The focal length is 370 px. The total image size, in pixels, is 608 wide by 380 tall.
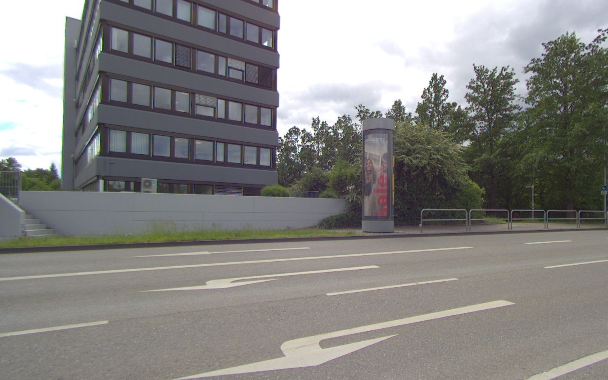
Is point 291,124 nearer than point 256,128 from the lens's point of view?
No

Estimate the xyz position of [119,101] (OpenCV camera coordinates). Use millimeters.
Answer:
(-12481, -5753, 26391)

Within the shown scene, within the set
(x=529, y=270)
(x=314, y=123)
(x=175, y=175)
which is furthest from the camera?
(x=314, y=123)

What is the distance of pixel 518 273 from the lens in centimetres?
720

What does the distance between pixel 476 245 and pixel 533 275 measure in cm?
427

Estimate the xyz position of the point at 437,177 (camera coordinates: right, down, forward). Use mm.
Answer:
(7853, -714, 21453)

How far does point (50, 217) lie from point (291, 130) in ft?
214

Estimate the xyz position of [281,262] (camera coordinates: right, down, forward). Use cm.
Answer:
(-49, 153, 816)

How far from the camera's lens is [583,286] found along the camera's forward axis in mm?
6163

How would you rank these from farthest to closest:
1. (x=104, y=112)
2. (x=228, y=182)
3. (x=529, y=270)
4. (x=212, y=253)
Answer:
1. (x=228, y=182)
2. (x=104, y=112)
3. (x=212, y=253)
4. (x=529, y=270)

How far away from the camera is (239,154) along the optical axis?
36.9 meters

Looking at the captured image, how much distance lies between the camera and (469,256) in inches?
367

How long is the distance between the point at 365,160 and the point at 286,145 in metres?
63.5

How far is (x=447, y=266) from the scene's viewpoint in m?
7.78

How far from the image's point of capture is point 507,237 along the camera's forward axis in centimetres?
1371

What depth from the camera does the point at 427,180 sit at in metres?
22.3

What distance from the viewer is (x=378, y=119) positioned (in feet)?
52.4

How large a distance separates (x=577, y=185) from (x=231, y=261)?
3677 cm

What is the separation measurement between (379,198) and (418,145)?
230 inches

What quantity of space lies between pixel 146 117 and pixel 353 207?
53.3 feet

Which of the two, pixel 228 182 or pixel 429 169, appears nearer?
pixel 429 169

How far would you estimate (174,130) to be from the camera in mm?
28299

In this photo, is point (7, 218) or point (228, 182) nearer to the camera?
point (7, 218)
